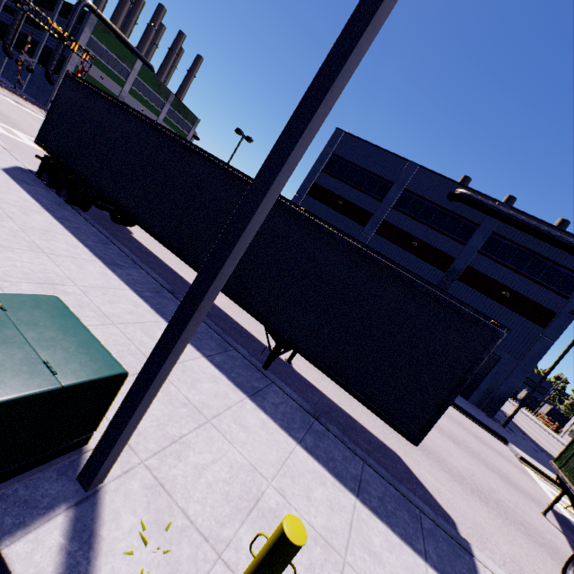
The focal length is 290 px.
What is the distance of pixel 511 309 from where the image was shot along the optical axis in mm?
22766

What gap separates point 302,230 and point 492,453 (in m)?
15.2

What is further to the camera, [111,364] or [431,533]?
[431,533]

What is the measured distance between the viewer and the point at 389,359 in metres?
5.91

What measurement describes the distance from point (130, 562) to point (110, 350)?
2916 mm

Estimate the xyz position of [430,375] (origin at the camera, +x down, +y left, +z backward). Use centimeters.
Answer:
(174, -283, -564)

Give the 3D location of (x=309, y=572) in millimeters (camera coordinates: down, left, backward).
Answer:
(3192, -256, -3207)

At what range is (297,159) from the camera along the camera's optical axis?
2.29 meters

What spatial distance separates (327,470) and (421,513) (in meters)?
2.20

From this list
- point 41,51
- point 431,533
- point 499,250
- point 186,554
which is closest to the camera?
point 186,554

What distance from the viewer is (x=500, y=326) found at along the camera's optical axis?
5.33m

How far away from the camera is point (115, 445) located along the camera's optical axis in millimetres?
2588

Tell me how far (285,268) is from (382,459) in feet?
17.2

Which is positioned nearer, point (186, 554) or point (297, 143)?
point (297, 143)

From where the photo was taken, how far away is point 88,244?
25.2 feet

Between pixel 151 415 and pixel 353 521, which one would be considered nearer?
pixel 151 415

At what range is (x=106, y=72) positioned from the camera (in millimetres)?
46188

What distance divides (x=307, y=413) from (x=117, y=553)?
4.39 meters

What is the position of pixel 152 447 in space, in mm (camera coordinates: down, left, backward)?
(1931, 1628, -3461)

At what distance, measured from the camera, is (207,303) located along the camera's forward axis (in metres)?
2.46

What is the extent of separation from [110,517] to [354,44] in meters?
4.41

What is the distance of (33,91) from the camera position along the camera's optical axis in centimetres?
4472

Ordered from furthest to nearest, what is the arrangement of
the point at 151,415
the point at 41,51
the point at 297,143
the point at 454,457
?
the point at 41,51, the point at 454,457, the point at 151,415, the point at 297,143
